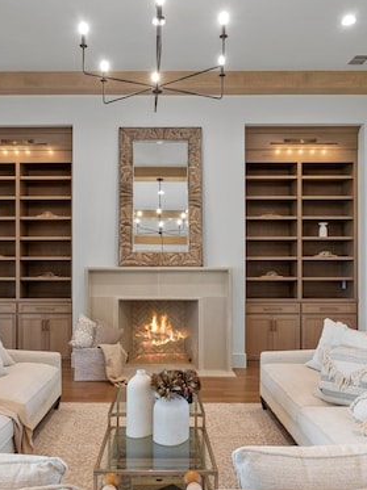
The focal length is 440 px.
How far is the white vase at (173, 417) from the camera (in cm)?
232.6
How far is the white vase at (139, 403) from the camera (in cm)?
245.3
